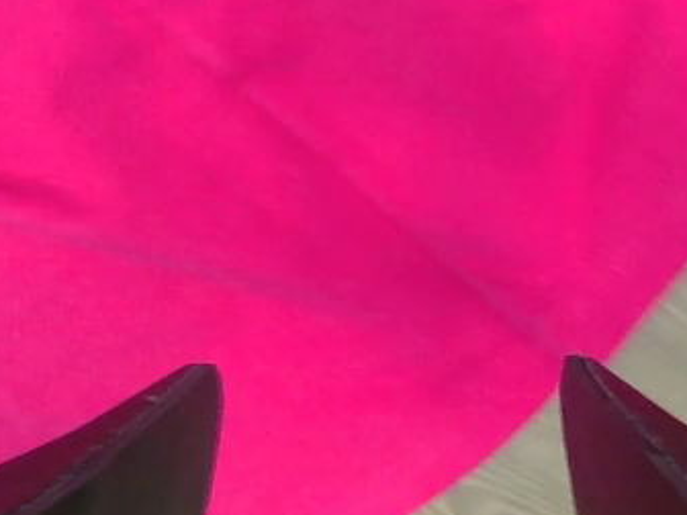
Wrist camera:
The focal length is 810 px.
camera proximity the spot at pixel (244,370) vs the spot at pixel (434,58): the spot at pixel (434,58)
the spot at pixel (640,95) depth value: 21.0 centimeters
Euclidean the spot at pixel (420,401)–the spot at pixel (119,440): 15.6 centimeters
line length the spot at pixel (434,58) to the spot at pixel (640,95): 5.6 centimeters
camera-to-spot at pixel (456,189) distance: 22.5 centimeters
